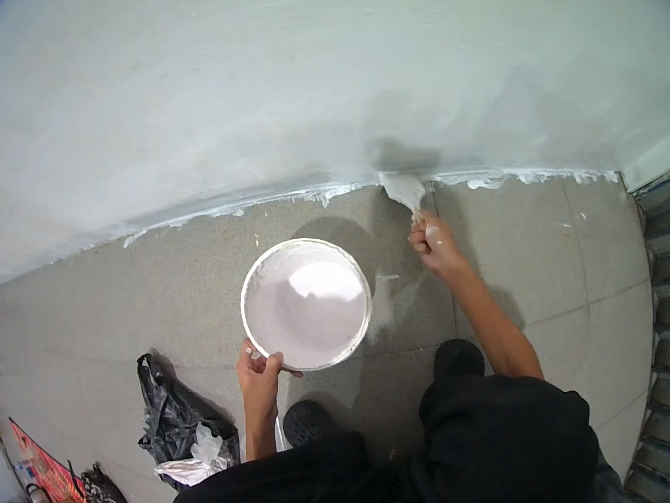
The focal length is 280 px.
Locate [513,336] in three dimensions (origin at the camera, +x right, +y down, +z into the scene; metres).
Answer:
(0.256, 0.119, 0.325)

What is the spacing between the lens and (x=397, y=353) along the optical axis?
52.4 cm

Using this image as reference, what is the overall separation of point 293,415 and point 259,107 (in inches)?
21.34

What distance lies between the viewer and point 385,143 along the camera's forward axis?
0.462m

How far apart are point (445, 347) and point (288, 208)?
44.6 cm

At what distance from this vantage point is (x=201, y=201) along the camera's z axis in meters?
0.576

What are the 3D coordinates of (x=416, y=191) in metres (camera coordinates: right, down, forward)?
(0.155, -0.115, 0.508)

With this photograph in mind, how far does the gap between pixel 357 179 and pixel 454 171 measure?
229mm

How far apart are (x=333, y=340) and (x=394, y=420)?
0.219 meters

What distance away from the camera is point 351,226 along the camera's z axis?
58.3cm

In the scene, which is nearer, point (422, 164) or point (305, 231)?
point (422, 164)

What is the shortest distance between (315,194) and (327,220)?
0.066 meters

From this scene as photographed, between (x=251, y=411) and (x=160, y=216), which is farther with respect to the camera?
(x=160, y=216)

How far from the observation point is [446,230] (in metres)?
0.408

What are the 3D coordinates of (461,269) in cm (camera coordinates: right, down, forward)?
(18.9, 2.5, 38.6)

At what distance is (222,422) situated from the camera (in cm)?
49.1

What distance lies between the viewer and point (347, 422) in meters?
0.498

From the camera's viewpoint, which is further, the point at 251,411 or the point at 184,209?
the point at 184,209

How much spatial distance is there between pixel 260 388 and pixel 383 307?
303 millimetres

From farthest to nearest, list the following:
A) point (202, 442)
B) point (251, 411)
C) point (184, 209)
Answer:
1. point (184, 209)
2. point (202, 442)
3. point (251, 411)

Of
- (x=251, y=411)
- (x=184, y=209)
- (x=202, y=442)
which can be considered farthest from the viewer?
(x=184, y=209)

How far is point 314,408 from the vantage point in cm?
49.2

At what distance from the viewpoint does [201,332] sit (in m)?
0.576
